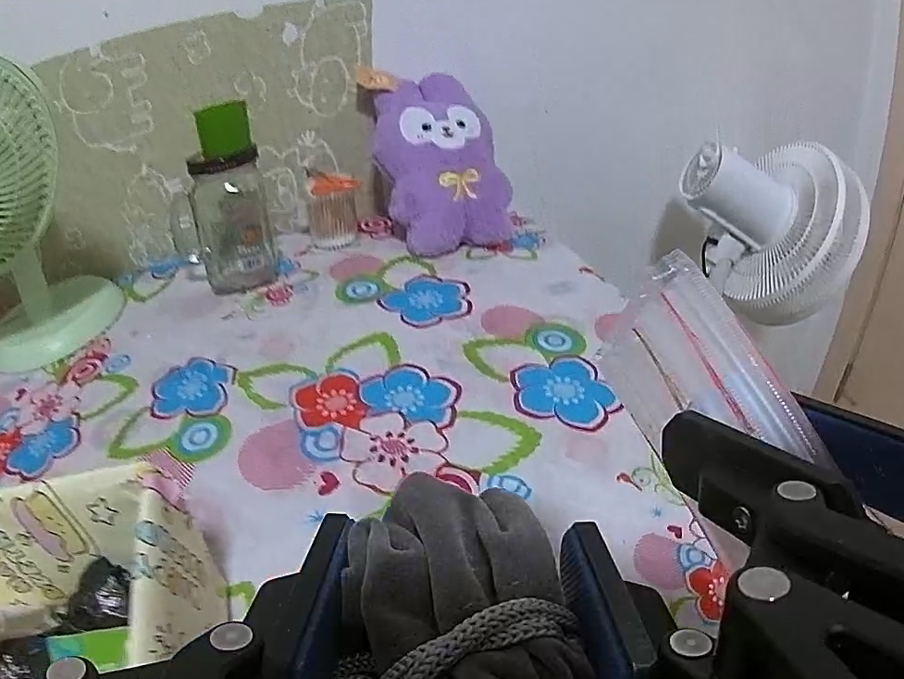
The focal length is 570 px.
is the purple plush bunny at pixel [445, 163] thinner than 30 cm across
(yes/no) Yes.
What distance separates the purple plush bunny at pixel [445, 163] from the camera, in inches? About 22.2 in.
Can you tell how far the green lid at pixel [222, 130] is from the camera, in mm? It's roughly 457 mm from the lens.
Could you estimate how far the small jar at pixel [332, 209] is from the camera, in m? Somewhere near 0.591 m.
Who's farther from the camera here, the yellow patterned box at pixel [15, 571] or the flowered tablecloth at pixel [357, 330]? It's the flowered tablecloth.
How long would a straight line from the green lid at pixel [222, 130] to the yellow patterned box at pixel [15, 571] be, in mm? That's roughly 410 mm.
